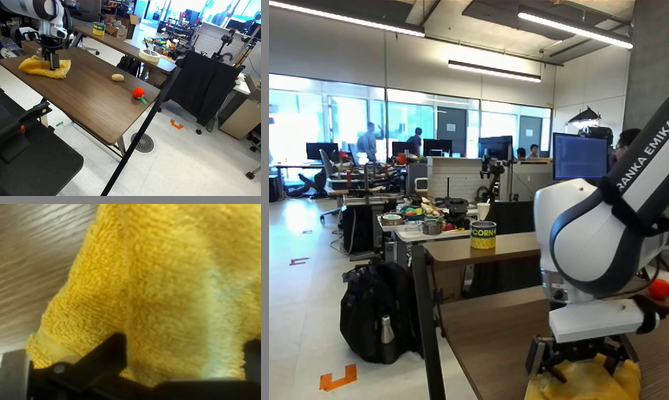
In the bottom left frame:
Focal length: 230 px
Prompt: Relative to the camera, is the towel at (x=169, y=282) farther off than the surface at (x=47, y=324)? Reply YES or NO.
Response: NO

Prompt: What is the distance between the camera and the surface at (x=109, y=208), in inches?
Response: 5.0 in

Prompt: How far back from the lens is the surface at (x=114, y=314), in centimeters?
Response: 14.0 cm

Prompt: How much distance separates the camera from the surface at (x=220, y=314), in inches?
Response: 5.0 in

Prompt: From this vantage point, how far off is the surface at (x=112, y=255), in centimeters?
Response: 13.2 cm

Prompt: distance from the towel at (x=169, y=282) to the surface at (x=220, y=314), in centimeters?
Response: 3.4 cm

